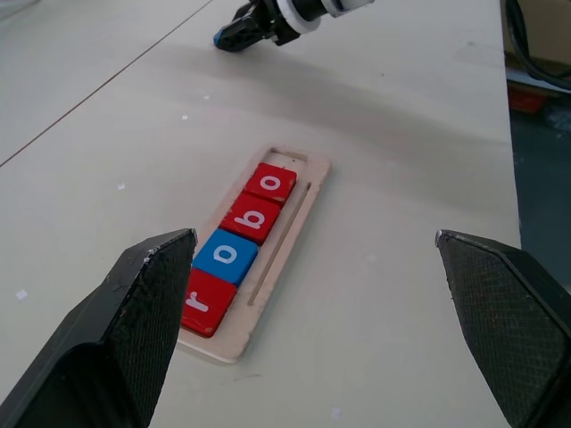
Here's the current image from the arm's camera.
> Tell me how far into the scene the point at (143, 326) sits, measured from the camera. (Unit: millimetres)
Looks like 69 millimetres.
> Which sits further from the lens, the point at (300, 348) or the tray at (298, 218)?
My answer is the tray at (298, 218).
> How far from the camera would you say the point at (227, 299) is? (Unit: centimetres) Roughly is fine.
Close to 20 centimetres.
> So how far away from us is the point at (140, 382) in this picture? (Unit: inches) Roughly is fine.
Depth: 3 inches.
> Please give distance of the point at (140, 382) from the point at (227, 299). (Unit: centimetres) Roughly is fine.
Roughly 13 centimetres.
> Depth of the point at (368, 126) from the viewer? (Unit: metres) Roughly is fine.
That's 0.32 metres.
